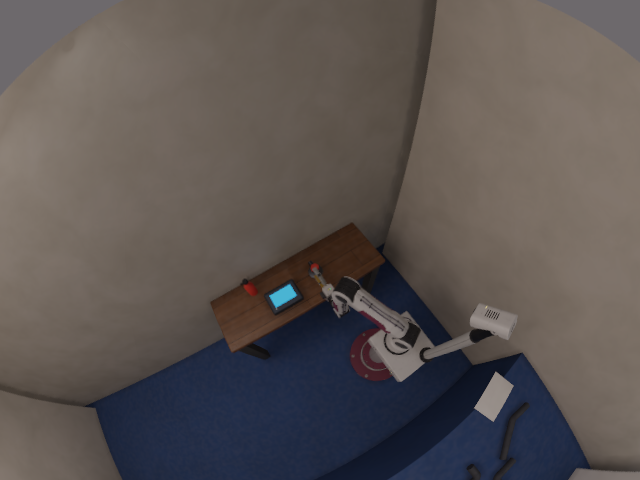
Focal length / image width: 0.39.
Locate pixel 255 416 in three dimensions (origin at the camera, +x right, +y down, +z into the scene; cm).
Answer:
(-56.5, 154.6, 174.2)

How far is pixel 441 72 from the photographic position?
2.991ft

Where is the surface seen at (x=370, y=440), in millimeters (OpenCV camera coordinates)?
(425, 1689, 1584)

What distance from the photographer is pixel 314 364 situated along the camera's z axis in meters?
1.993

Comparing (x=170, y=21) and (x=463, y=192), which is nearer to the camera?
(x=170, y=21)

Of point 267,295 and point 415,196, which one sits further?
point 415,196

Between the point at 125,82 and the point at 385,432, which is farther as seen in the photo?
the point at 385,432

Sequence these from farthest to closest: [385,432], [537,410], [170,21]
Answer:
[385,432]
[537,410]
[170,21]

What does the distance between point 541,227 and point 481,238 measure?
422 mm

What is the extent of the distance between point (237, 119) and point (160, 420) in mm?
2726

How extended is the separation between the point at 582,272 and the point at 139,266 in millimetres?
2117

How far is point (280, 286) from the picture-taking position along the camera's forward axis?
1.566m

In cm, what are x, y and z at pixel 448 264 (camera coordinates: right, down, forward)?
(93.8, 17.9, 164.1)

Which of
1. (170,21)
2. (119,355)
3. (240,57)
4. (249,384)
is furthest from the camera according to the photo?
(249,384)

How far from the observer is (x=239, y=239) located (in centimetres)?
130.6

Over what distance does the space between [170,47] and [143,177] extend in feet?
1.550

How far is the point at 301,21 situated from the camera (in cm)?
62.2

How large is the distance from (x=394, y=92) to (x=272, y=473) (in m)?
2.914

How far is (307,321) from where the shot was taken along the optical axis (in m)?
2.211

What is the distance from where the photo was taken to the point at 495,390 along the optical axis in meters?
1.094

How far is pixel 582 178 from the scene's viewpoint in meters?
0.550

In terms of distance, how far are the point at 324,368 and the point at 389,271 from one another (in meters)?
1.139

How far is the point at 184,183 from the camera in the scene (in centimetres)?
87.0
